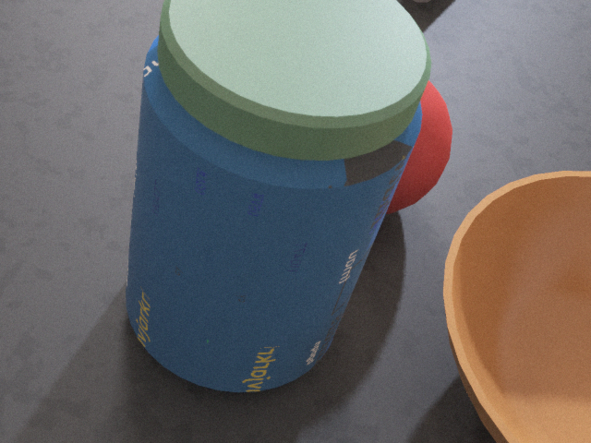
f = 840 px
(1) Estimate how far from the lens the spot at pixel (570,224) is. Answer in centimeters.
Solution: 34.2 cm
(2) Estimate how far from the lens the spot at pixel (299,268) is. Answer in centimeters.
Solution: 23.7 cm
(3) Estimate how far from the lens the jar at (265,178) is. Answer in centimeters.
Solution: 21.0 cm
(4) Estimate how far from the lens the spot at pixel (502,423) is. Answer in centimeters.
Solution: 25.2 cm
